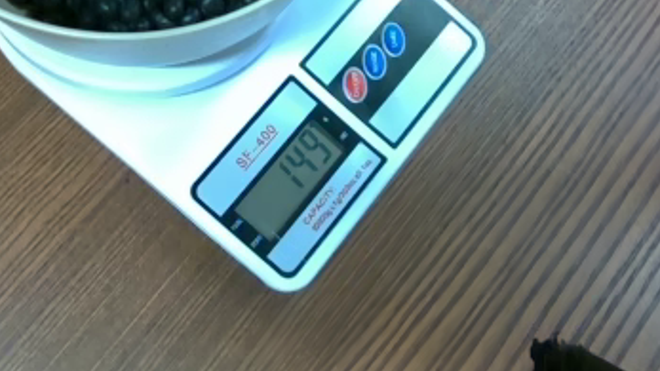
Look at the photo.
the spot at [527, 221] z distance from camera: 299 mm.
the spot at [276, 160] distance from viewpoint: 260 mm.
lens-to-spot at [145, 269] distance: 260 mm.
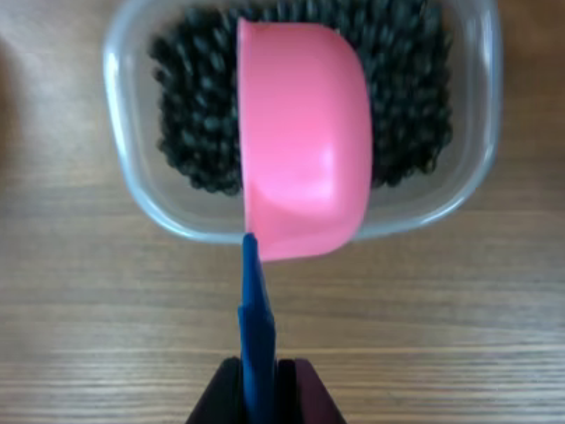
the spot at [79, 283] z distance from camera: 304 mm.
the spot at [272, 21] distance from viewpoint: 206 mm.
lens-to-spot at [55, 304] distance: 311 mm.
